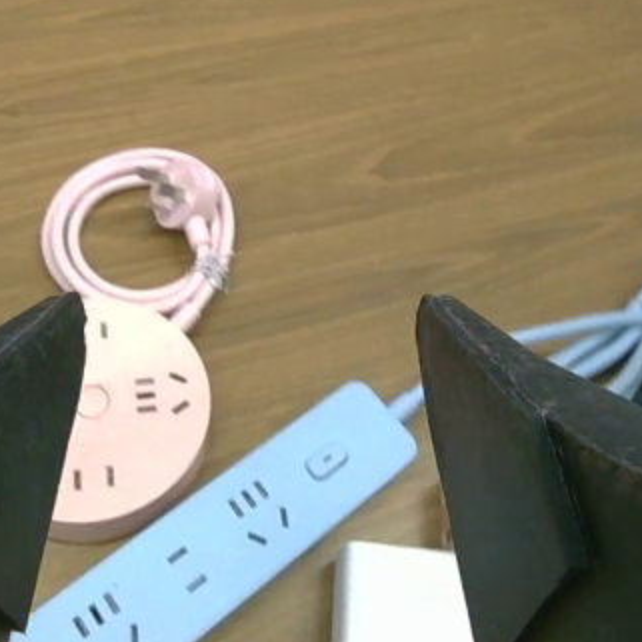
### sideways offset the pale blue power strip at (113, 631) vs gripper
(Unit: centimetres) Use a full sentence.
In the left-right direction, the pale blue power strip is displaced from the claw by 5.5 centimeters left.

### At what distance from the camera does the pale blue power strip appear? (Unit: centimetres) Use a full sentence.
In this image, the depth of the pale blue power strip is roughly 27.8 centimeters.

